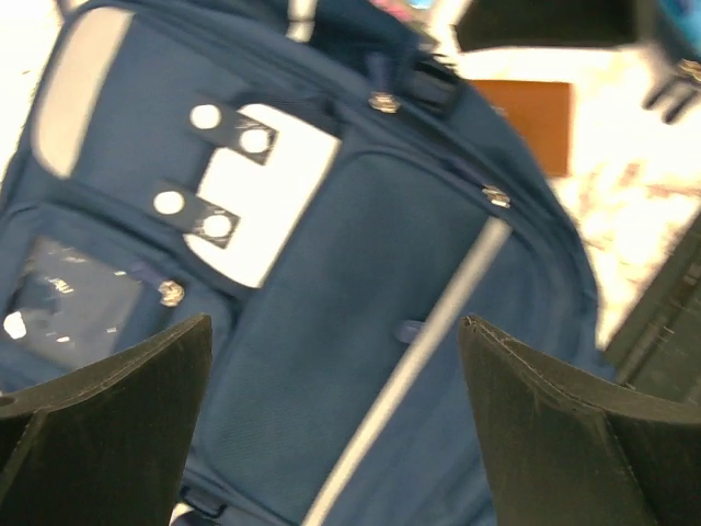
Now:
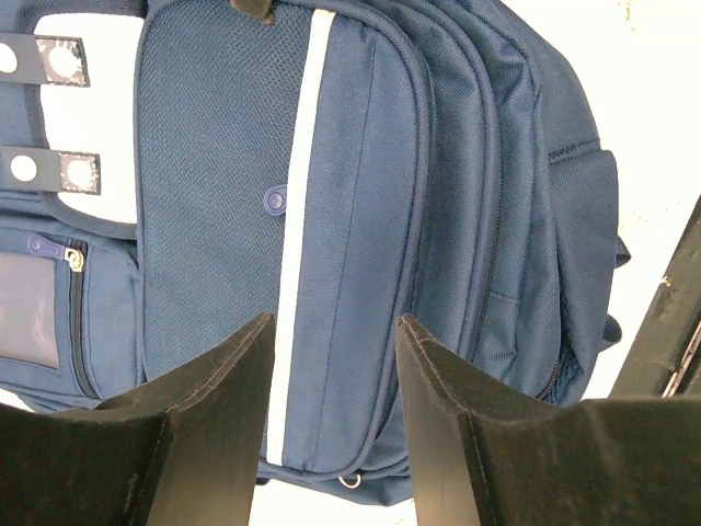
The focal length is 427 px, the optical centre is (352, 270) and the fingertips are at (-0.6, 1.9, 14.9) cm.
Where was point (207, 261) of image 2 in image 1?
[314, 352]
